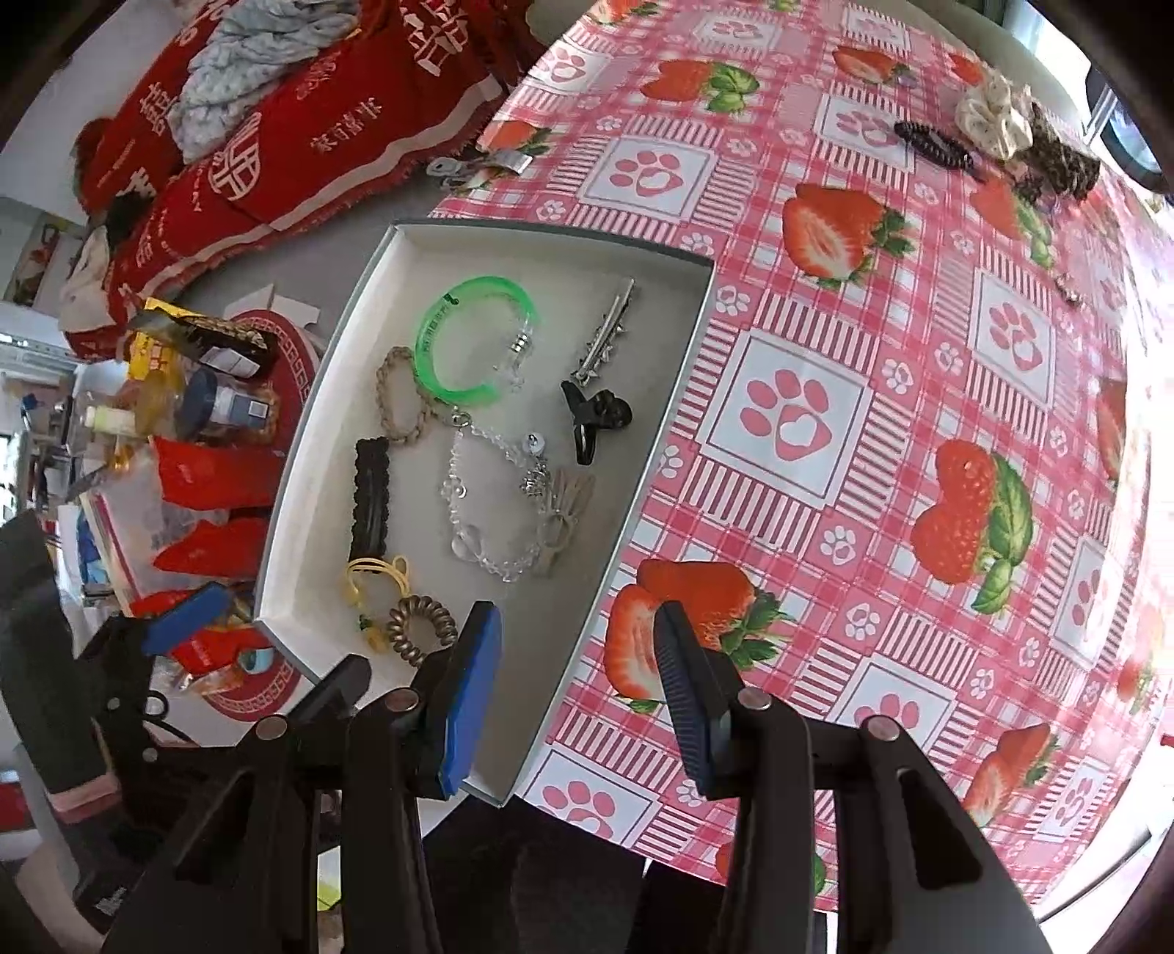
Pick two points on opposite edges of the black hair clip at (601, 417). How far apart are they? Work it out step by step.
Real span ≈ 2.7 cm
Endpoints: (574, 423), (631, 411)
Span in pixels = √((631 − 574)² + (423 − 411)²) = 58 px
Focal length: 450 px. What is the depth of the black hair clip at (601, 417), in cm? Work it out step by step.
Depth = focal length × real span / span in pixels = 450 × 2.7 / 58 = 20.9 cm
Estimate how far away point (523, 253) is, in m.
0.232
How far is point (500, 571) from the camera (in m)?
0.228
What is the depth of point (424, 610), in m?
0.233
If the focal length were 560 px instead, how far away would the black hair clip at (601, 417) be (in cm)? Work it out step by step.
Depth = focal length × real span / span in pixels = 560 × 2.7 / 58 = 26.1 cm
